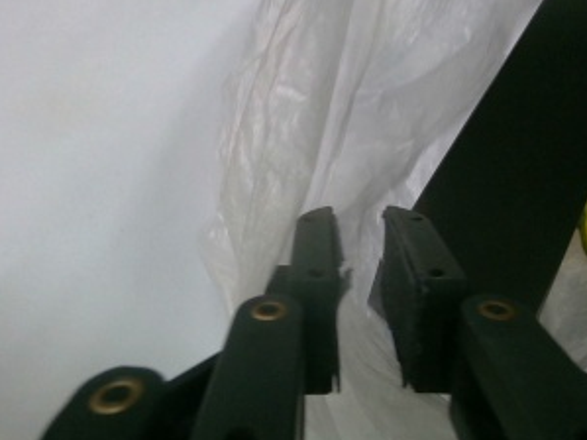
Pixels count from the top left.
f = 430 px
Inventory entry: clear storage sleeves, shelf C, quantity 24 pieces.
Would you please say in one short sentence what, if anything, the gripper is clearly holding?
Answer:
The gripper isn't clearly holding anything, though thin, crinkled whitish plastic lies by its fingers.
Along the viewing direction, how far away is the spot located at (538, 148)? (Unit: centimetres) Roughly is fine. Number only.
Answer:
14
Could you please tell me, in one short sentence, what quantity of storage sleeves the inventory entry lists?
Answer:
The entry lists 24 pieces.
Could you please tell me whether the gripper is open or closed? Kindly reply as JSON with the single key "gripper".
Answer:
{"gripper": "open"}
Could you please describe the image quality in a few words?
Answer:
Soft, slightly blurry and low-resolution.
